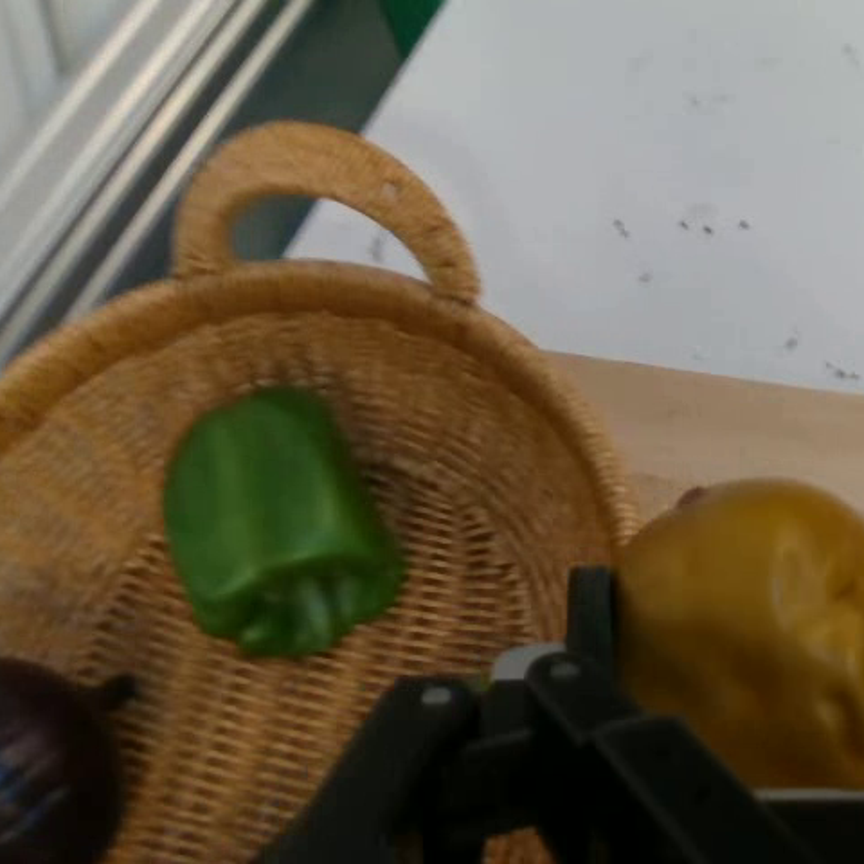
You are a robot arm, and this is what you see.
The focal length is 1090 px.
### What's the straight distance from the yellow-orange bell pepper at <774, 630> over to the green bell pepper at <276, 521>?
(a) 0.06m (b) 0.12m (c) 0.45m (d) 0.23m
d

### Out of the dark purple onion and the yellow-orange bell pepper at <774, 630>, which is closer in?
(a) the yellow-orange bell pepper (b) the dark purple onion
a

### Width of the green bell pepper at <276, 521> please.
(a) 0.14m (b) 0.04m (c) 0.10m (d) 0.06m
d

